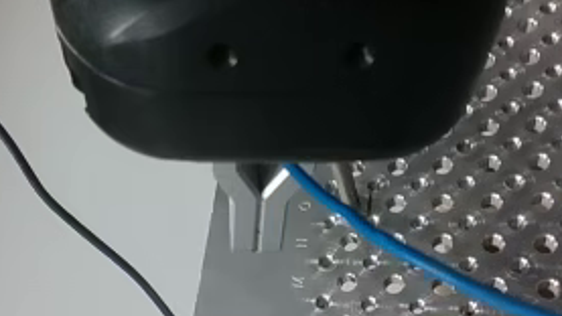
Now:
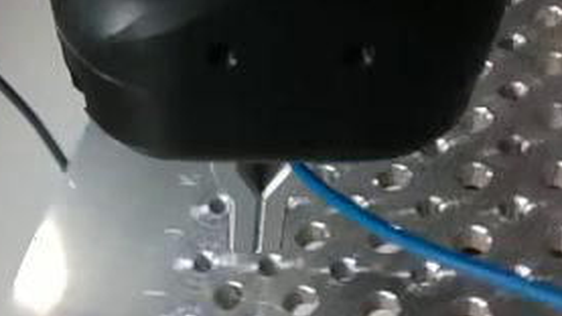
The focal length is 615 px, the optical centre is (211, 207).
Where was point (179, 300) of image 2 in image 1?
out of view
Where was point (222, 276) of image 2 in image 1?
out of view
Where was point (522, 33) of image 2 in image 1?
[528, 257]
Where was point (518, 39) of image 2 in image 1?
[525, 262]
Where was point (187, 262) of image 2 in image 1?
out of view
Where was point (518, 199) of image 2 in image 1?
out of view
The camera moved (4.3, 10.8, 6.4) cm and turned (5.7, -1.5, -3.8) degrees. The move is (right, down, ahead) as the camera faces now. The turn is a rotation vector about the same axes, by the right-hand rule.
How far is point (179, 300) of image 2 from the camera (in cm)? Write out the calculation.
Match in image 1: out of view, so can't triangulate
Depth ≈ 17.2 cm
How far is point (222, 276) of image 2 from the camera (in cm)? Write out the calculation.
Match in image 1: out of view, so can't triangulate
Depth ≈ 17.3 cm
